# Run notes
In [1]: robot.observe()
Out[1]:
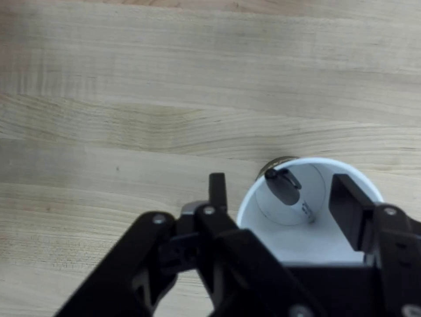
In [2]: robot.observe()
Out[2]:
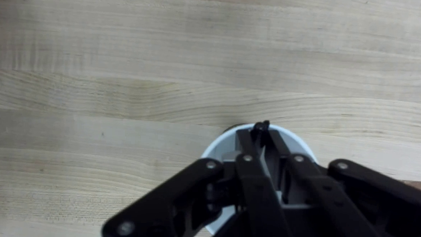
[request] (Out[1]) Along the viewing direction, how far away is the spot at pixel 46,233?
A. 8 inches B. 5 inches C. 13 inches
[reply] C.
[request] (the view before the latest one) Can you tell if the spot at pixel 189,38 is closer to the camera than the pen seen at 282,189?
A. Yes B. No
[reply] B.
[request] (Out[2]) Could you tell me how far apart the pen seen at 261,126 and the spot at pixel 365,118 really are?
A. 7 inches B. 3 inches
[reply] A.
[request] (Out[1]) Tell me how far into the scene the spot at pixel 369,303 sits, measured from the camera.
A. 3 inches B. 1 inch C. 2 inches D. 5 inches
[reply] A.
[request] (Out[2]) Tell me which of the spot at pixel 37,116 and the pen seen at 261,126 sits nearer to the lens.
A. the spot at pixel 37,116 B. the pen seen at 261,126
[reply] B.
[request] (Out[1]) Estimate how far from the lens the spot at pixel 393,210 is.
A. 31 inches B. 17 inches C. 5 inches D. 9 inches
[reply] C.
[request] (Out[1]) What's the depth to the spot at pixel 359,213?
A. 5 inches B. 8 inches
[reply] A.
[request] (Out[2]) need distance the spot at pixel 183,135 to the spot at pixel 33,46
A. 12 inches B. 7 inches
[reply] B.
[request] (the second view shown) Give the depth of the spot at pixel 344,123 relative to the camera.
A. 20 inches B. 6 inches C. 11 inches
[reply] C.
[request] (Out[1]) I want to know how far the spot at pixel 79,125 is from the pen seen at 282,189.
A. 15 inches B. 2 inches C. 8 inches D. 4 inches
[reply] C.
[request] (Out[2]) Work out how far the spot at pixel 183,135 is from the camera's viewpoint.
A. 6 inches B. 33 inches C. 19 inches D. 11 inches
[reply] D.
